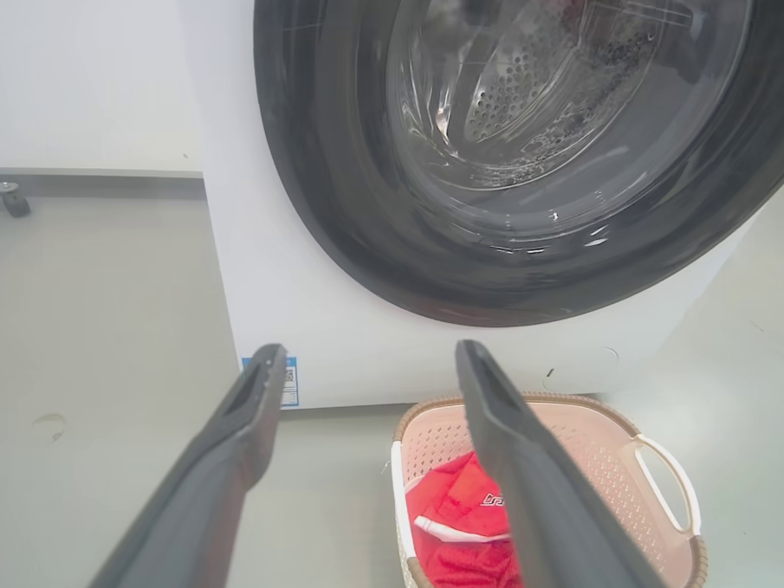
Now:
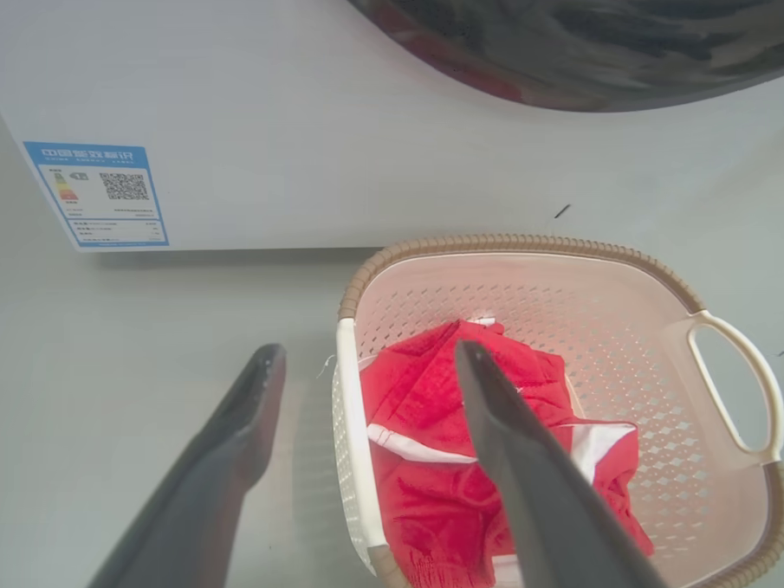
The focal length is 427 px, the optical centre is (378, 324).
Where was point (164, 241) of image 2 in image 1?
[296, 403]
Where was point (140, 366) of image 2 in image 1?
[279, 481]
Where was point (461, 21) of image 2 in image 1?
[440, 302]
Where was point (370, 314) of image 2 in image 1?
[416, 444]
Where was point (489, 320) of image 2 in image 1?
hidden
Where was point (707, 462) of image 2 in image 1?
[653, 540]
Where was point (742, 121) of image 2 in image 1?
[654, 308]
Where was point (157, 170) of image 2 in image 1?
[301, 367]
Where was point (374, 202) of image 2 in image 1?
[420, 375]
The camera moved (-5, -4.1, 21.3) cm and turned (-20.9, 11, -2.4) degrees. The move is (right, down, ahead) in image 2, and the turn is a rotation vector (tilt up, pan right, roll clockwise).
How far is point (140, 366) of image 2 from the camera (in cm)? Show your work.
In image 1: (279, 481)
Lens distortion: small
Corrected for the turn = (279, 481) rotated by (20.9, -11, 2.4) degrees = (193, 317)
Disparity in x = 193 - 140 = 53 px
Pixels from centre = 193 - 378 = -185 px
Depth = (focal length · move right - pixels from centre · move ahead) / disparity = (427 · (-5) - (-185) · 21.3) / 53 = (-2135 - (-3940.5)) / 53 = 1805.5 / 53 = 34.1 cm
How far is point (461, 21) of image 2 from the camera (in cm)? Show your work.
In image 1: (440, 302)
Lens distortion: too large to triangulate
Depth ≈ 18.2 cm
